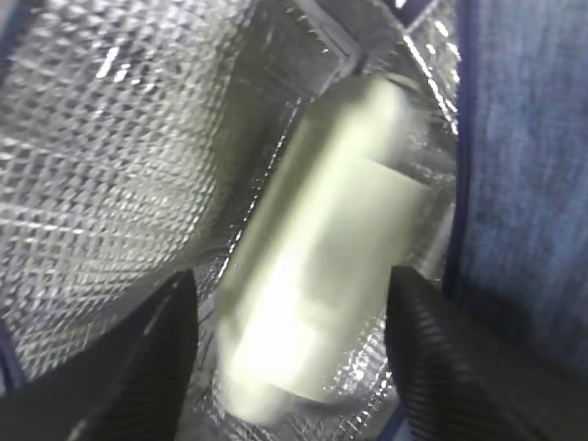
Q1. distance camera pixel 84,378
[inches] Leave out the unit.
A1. 2.8

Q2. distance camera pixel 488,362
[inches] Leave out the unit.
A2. 3.0

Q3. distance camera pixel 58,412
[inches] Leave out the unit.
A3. 2.4

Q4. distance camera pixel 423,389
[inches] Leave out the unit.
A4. 3.7

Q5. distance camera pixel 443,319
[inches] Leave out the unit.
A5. 3.5

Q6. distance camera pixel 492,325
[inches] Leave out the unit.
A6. 4.1

